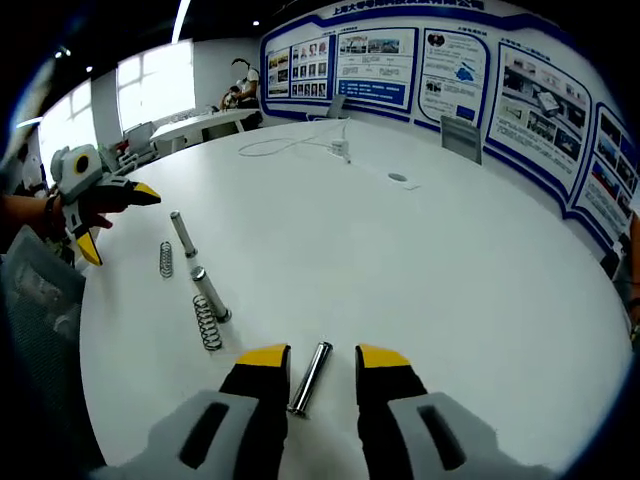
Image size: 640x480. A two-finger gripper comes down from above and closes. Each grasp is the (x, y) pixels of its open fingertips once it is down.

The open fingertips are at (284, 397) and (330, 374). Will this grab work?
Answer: No

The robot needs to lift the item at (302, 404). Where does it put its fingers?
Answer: [[284, 369], [338, 386]]

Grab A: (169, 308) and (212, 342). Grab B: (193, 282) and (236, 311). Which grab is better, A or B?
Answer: B

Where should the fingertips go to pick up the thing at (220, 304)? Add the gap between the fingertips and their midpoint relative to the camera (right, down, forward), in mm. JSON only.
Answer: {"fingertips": [[192, 297], [231, 297]], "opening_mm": 36, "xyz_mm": [-88, 39, 145]}

